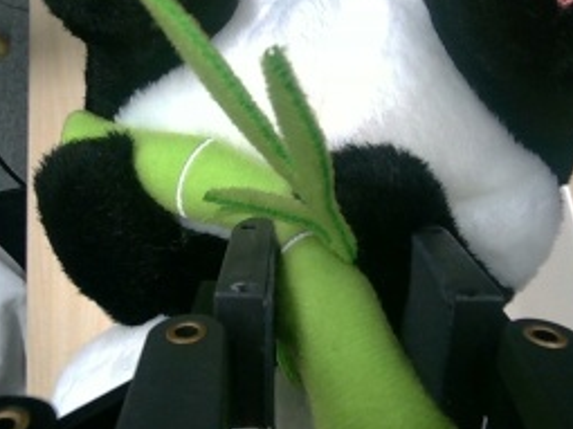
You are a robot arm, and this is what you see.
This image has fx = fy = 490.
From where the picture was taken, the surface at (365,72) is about 110 mm away.
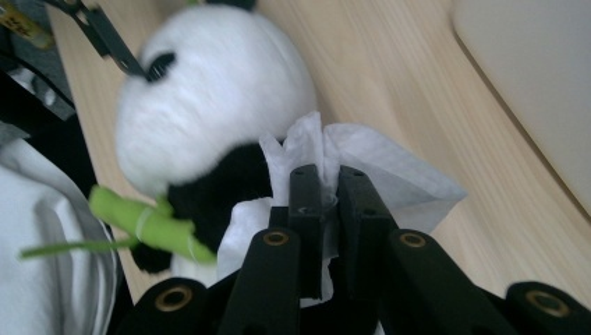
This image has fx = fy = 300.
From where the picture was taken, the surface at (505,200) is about 240 mm away.
